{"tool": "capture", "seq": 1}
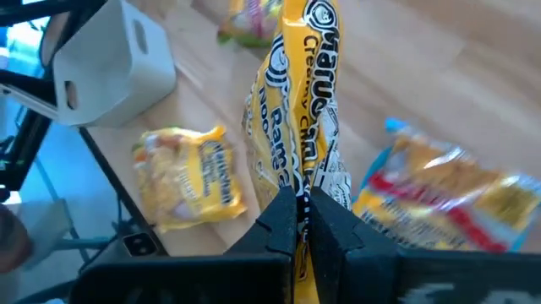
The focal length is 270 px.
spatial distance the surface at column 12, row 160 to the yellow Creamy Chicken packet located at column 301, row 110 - 81 centimeters
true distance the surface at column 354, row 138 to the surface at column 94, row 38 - 45 centimeters
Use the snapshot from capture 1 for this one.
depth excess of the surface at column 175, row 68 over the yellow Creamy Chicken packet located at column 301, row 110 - 34 centimeters
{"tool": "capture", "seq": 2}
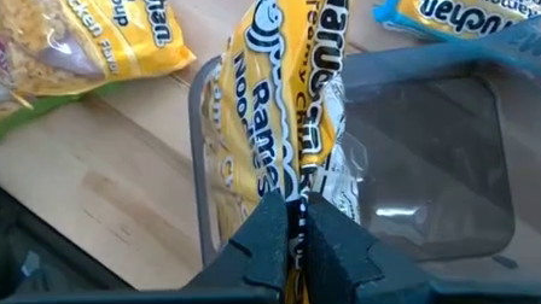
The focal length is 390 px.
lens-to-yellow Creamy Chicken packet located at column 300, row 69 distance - 10 centimeters
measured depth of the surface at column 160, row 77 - 28 centimeters
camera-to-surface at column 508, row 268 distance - 26 centimeters
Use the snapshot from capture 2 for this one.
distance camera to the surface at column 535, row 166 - 26 centimeters
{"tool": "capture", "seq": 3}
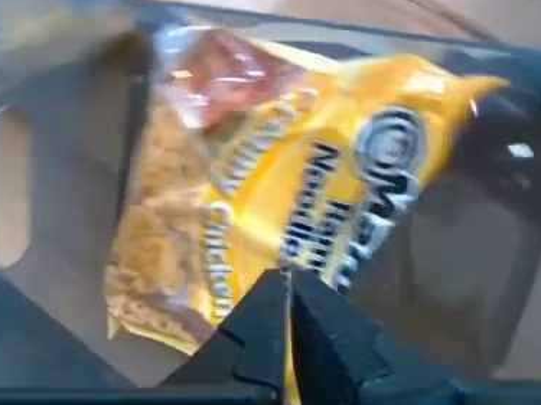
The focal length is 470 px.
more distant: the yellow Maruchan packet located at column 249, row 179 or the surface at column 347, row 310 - The yellow Maruchan packet located at column 249, row 179
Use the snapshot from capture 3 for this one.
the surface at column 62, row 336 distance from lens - 25 centimeters
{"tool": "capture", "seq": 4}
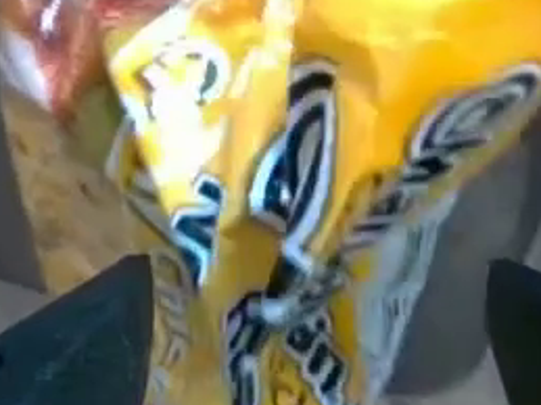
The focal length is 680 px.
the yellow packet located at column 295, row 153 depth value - 10 centimeters
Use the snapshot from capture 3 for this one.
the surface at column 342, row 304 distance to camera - 9 centimeters
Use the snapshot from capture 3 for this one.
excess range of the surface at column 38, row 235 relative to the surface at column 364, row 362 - 17 centimeters
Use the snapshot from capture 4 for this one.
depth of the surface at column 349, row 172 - 10 centimeters
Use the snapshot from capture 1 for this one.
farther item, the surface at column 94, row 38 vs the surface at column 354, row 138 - The surface at column 94, row 38
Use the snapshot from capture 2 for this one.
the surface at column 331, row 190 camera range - 11 centimeters
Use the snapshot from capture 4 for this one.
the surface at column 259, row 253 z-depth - 10 centimeters
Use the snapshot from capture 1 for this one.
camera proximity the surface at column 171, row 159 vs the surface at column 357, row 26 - The surface at column 357, row 26
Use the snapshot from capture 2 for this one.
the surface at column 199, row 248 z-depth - 27 centimeters
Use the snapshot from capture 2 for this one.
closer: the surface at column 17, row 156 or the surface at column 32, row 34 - The surface at column 32, row 34
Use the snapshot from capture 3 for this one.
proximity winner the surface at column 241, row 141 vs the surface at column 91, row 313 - The surface at column 241, row 141
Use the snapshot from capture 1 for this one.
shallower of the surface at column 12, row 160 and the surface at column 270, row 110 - The surface at column 270, row 110
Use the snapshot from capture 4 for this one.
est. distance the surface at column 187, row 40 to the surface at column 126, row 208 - 3 centimeters
